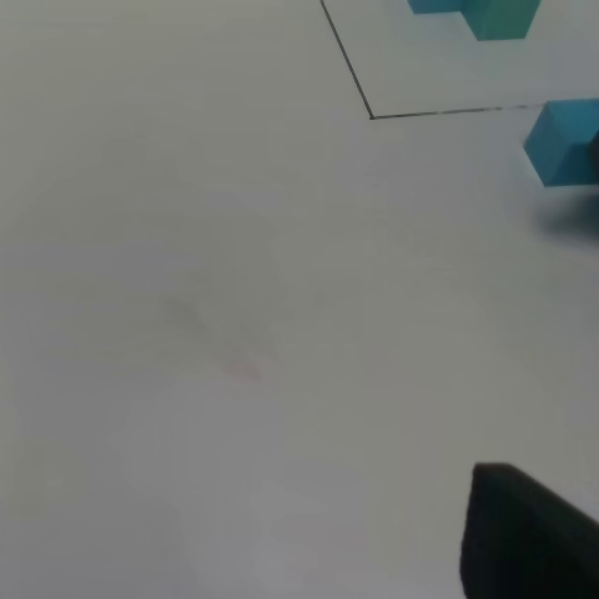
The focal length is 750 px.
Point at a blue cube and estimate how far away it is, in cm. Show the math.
Position in the image: (567, 140)
Opposite edges: (564, 100), (564, 185)
Apparent span = 185 - 100 = 85 px
Physical span ~ 5.5 cm
Depth = focal length * physical span / apparent span = 750 * 5.5 / 85 = 48.5 cm
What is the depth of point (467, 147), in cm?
52.6
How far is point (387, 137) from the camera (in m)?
0.523
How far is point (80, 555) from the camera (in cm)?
33.7
